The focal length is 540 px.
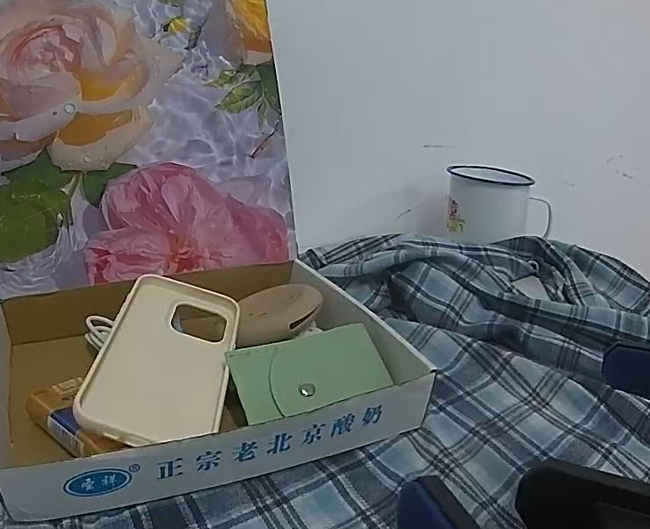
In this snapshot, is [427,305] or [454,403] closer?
[454,403]

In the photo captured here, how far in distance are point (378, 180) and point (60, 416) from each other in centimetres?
49.0

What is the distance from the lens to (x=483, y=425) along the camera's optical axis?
1.035 feet

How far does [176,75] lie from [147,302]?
0.22 meters

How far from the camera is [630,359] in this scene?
18.8 cm

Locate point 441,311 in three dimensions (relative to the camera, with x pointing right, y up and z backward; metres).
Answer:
(0.094, -0.035, -0.424)

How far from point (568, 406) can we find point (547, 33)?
2.064 feet

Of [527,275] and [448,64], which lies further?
[448,64]

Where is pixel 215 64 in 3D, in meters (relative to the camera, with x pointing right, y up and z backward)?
(-0.089, 0.181, -0.454)

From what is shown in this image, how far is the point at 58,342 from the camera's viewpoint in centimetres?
35.1

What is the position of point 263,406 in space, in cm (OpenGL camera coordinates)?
(-3.2, -7.7, -28.4)

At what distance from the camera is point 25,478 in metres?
0.19

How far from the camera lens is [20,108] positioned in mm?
387

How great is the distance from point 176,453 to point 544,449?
0.21m

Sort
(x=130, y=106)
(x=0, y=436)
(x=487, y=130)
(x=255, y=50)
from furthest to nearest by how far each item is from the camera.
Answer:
(x=487, y=130)
(x=255, y=50)
(x=130, y=106)
(x=0, y=436)

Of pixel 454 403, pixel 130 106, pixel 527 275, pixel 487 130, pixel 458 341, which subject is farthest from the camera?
pixel 487 130

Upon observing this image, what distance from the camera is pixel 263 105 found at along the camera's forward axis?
0.47 metres

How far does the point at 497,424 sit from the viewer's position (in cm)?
31.7

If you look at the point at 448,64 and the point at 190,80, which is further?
the point at 448,64

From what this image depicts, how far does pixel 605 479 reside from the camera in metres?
0.10

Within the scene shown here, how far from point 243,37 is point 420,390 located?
347 mm

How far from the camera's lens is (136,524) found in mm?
217

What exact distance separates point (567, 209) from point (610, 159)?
157 mm
